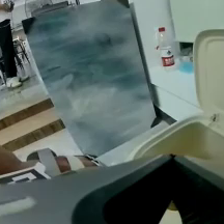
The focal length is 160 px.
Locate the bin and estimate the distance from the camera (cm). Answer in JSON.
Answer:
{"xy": [202, 142], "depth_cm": 40.5}

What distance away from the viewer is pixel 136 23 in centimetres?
73.6

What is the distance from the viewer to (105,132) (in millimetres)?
979

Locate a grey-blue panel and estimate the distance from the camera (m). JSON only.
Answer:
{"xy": [89, 67], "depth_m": 0.779}

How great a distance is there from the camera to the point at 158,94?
3.058 feet

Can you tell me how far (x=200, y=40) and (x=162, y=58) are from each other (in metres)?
0.445

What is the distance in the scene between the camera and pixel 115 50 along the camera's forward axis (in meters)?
0.768

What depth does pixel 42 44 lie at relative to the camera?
686 mm

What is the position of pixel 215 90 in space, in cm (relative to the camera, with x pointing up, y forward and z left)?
(4.2, 30.2, -23.2)

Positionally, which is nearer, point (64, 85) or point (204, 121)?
point (204, 121)

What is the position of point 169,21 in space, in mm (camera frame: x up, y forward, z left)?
(504, 733, -292)

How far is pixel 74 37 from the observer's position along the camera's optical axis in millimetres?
699

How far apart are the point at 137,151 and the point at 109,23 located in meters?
0.614

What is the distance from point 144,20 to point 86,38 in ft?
1.018

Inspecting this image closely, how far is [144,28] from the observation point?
28.98 inches

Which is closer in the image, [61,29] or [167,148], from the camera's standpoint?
[167,148]

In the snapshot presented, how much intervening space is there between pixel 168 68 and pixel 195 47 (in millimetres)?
451

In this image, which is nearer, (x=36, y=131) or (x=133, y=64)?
(x=133, y=64)

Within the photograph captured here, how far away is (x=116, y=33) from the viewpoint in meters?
0.731
